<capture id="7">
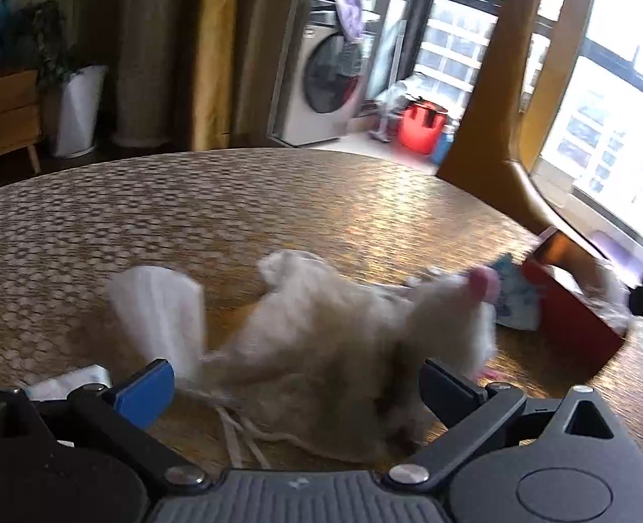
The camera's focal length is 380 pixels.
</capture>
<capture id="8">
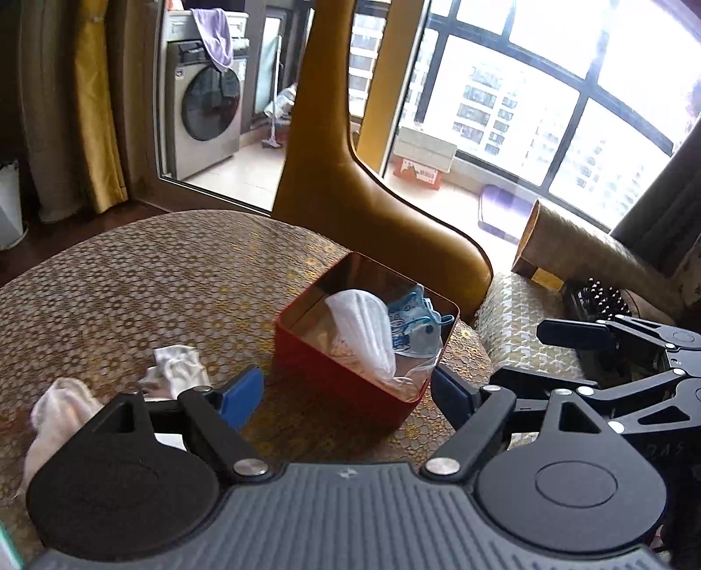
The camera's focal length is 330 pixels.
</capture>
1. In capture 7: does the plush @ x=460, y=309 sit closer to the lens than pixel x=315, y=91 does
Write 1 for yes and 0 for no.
1
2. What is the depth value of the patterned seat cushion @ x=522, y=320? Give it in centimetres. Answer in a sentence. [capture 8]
Its depth is about 62.3 centimetres.
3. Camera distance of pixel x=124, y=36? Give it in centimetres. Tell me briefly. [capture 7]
Looks like 127.5 centimetres.
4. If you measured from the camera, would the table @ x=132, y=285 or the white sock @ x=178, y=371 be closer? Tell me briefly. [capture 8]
the white sock
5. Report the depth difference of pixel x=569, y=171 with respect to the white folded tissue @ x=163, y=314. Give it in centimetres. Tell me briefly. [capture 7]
173.8 centimetres.
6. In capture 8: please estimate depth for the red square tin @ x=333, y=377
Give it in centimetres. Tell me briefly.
Looks like 35.1 centimetres.
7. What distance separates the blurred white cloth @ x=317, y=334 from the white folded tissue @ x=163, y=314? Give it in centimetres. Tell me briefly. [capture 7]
Somewhere around 12.4 centimetres.
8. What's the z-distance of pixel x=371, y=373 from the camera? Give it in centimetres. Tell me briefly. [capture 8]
Around 35.2 centimetres.
